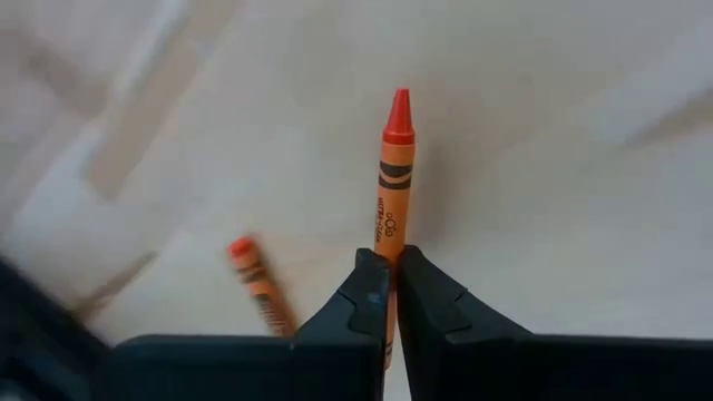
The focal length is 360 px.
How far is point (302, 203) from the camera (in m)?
0.12
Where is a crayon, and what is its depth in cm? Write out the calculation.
Pixel: (243, 252)
Edges: (250, 295), (274, 282)
Size in the image = sqrt((274 - 250)^2 + (295 - 282)^2) = 27 px
Actual size ≈ 1.0 cm
Depth = focal length * actual size / size in the image = 360 * 1.0 / 27 = 13.3 cm
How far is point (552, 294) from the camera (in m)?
0.11
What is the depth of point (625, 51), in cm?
8.0
